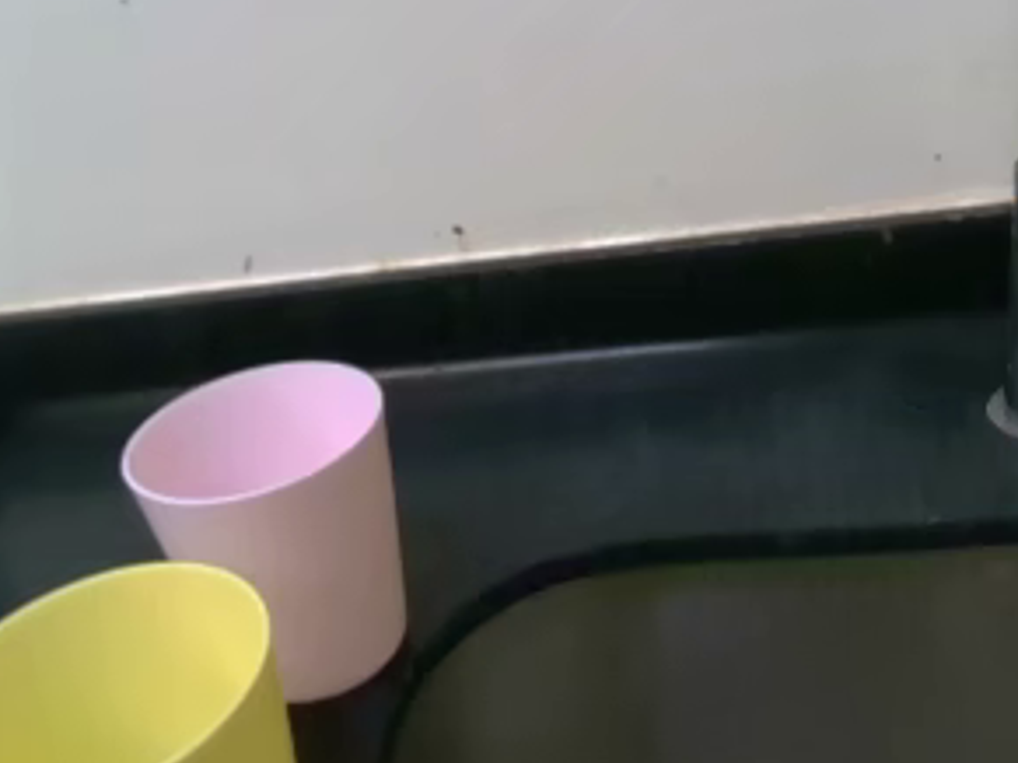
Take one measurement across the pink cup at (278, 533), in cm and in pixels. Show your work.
Physical size ≈ 6.5 cm
Opposite edges: (163, 546), (392, 521)
Size in the image = √((392 − 163)² + (546 − 521)²) = 230 px
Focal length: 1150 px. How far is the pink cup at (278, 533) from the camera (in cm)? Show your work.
Distance from the camera = focal length × physical size / size in the image = 1150 × 6.5 / 230 = 32.5 cm
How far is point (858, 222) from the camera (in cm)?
47.4
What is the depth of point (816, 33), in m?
0.455
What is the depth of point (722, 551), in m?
0.379
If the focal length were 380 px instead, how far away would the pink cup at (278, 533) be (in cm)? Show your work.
Distance from the camera = focal length × physical size / size in the image = 380 × 6.5 / 230 = 10.7 cm
